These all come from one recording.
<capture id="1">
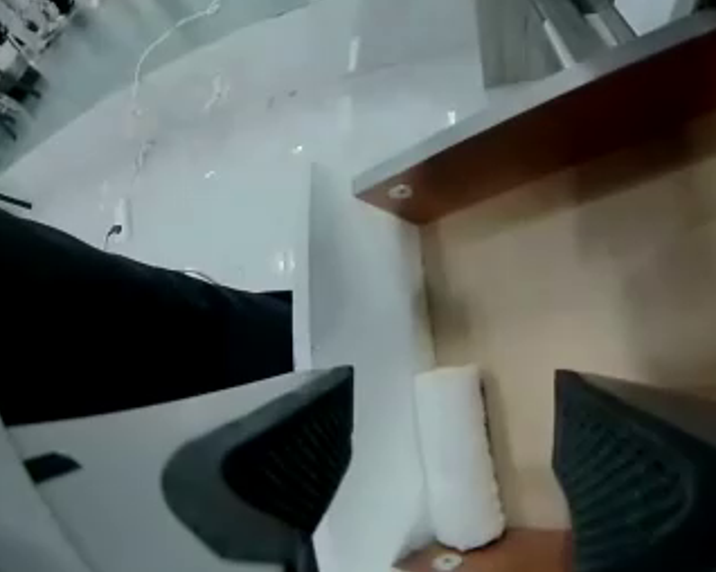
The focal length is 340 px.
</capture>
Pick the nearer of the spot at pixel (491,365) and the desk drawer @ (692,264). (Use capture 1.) desk drawer @ (692,264)
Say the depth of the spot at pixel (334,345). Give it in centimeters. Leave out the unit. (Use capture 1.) 16.0
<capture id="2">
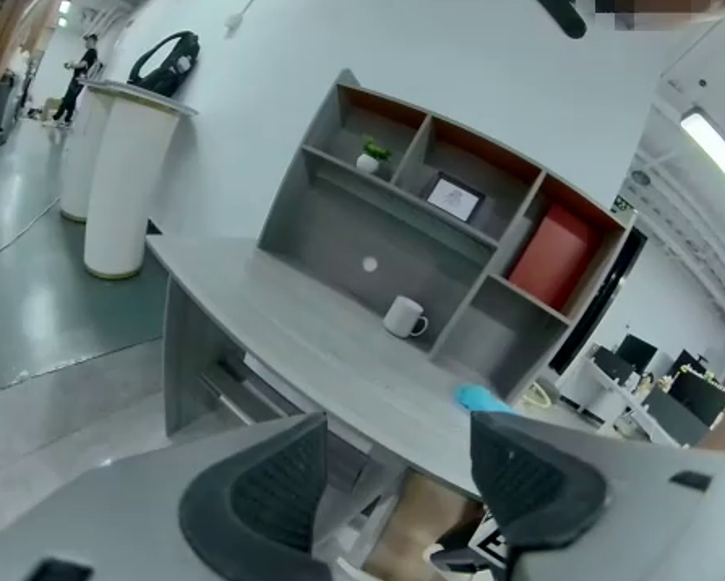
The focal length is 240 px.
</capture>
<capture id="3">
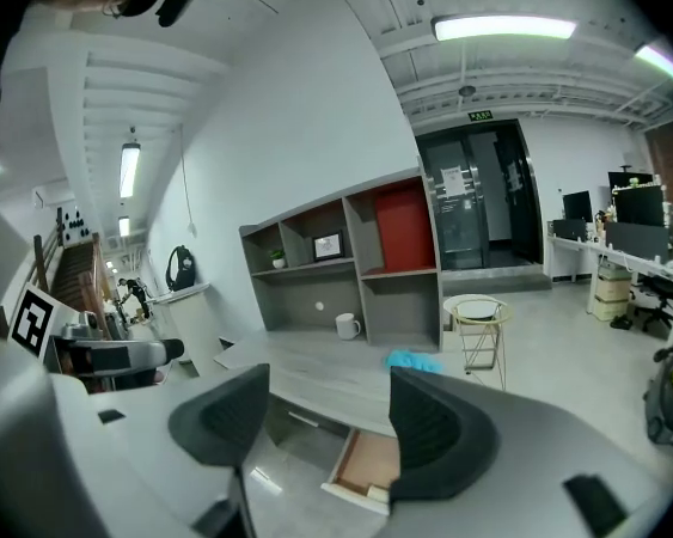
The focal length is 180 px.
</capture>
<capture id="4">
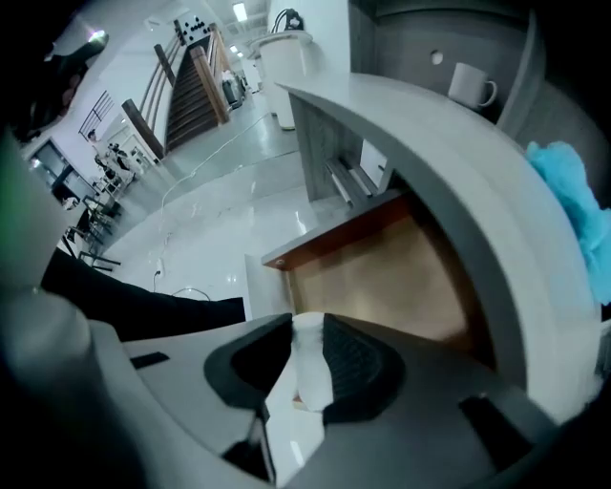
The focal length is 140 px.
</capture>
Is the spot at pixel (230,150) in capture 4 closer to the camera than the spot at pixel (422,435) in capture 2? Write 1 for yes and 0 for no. 0
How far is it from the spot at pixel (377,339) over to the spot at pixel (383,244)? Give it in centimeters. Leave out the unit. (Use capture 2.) 30.7
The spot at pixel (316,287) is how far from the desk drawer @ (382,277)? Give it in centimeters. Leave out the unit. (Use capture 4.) 9.5
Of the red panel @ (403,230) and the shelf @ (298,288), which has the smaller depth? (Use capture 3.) red panel
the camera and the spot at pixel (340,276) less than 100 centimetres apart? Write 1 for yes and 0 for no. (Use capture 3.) 1
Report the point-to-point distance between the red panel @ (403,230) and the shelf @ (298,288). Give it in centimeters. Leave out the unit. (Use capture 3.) 60.9
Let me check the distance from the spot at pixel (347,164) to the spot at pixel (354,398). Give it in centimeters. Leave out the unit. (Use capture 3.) 81.4
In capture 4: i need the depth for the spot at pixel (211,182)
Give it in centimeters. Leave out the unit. 86.6
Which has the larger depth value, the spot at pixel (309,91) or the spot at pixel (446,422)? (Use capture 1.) spot at pixel (309,91)
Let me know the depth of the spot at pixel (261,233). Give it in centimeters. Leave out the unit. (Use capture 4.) 96.7
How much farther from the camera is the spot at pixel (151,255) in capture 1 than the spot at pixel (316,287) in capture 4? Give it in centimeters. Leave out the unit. 106.3
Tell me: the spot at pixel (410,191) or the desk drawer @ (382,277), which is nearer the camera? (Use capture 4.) spot at pixel (410,191)
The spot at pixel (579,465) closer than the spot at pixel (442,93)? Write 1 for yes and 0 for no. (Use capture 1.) 1
